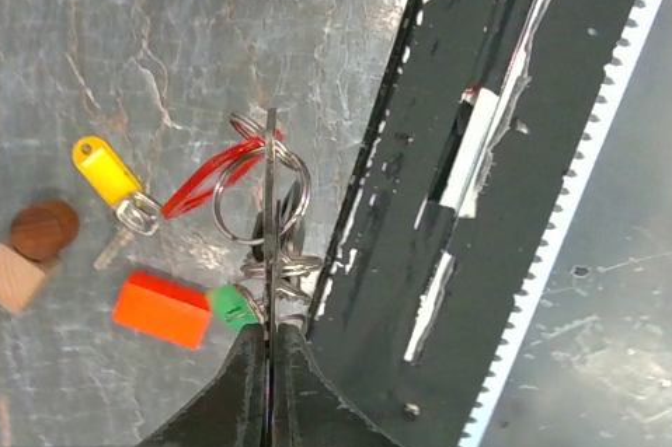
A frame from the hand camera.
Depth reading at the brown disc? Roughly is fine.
About 32 cm.

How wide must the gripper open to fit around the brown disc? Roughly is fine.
About 4 cm.

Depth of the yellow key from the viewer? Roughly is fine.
About 34 cm.

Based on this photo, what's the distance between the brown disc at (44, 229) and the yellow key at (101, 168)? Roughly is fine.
About 5 cm.

